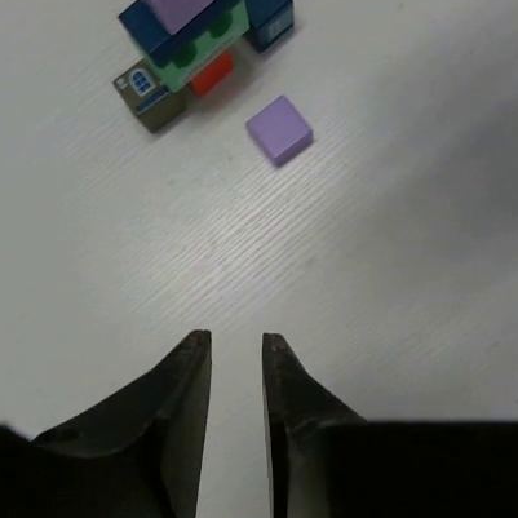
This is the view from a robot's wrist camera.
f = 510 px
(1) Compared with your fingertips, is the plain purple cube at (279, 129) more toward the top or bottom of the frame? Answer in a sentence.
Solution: The plain purple cube at (279, 129) is nearer the top of the frame than the fingertips.
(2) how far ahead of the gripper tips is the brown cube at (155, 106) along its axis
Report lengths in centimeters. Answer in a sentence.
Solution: Along the tool axis, the brown cube at (155, 106) sits beyond the tool tip by 19.3 cm.
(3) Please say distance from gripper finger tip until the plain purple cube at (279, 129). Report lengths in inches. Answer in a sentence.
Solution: The gap from the gripper tips to the plain purple cube at (279, 129) is around 7.6 in.
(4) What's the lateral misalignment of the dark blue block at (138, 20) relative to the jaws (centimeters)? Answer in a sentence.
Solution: The left/right displacement of the dark blue block at (138, 20) relative to the tool tip is 5.4 cm left.
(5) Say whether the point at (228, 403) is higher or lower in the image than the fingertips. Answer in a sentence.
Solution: In the image, the point at (228, 403) appears lower than the fingertips.
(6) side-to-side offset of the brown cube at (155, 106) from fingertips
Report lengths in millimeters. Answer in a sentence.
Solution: To line the gripper up with the brown cube at (155, 106), it needs to move 55 mm left.
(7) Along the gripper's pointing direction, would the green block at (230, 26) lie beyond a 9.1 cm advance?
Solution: Yes
